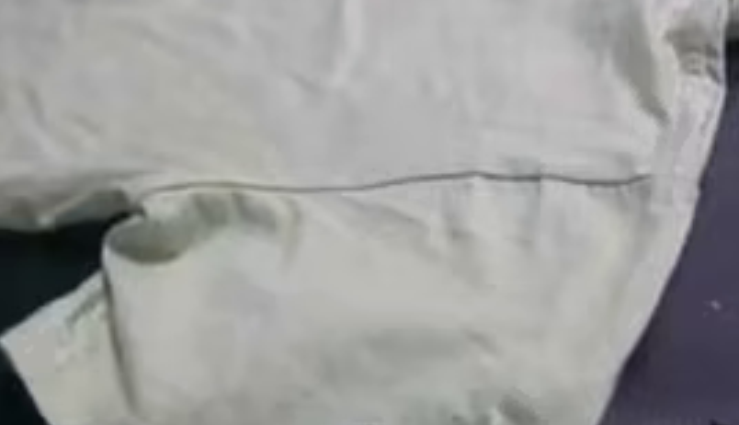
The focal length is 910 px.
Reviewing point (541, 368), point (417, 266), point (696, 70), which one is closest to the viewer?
point (541, 368)

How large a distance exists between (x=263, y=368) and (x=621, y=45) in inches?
7.16

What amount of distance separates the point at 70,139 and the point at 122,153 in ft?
0.089

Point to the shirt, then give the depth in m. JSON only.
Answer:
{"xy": [357, 373], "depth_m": 0.258}

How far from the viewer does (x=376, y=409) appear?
0.249m

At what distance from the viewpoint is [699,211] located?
28.5 centimetres

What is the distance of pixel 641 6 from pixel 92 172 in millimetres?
214

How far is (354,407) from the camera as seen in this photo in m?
0.251

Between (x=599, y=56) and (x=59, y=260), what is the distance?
8.19 inches

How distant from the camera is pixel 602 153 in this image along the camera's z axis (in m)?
0.303

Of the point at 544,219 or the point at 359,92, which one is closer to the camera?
the point at 544,219

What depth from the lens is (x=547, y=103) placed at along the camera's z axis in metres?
0.329

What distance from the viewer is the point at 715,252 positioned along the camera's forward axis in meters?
0.271

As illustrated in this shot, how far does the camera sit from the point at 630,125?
31.0 centimetres

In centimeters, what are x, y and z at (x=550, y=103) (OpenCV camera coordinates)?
(6.7, -4.0, 32.9)

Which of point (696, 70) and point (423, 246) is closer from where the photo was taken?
point (423, 246)

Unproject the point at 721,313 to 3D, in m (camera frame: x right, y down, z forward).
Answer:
(0.103, 0.029, 0.254)

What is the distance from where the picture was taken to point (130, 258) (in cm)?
31.1
